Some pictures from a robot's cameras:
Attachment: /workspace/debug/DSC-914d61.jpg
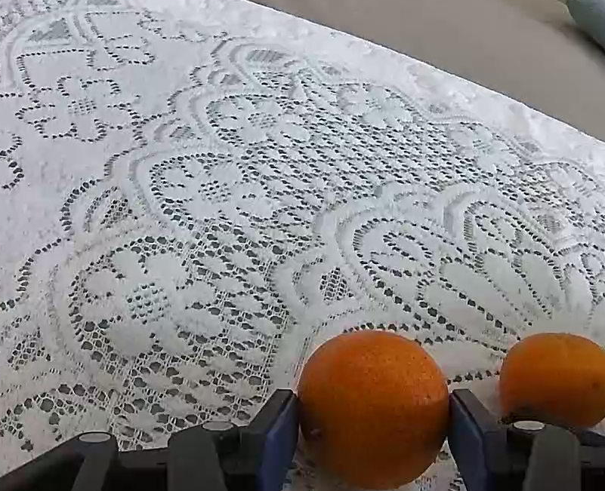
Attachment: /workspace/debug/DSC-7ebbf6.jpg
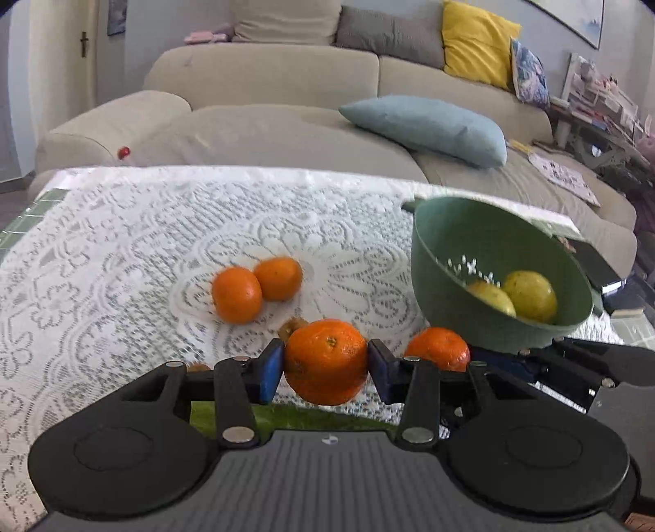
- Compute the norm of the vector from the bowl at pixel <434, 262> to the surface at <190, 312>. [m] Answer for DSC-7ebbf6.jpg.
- Roughly 0.203 meters.
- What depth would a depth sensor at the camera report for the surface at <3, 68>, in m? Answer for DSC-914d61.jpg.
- Roughly 0.282 meters.
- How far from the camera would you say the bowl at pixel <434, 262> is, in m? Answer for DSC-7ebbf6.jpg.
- Roughly 0.211 meters.
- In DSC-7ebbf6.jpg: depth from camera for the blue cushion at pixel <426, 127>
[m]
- Roughly 0.670 meters.
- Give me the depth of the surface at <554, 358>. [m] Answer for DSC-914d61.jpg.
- Roughly 0.178 meters.
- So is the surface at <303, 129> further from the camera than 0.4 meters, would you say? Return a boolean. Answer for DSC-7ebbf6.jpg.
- True
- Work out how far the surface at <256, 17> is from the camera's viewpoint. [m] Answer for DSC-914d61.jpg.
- Roughly 0.415 meters.
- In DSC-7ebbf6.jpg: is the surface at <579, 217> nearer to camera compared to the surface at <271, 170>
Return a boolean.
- False
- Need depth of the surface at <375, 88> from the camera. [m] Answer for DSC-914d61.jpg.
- Roughly 0.373 meters.
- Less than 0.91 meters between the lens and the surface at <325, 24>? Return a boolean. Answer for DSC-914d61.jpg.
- True
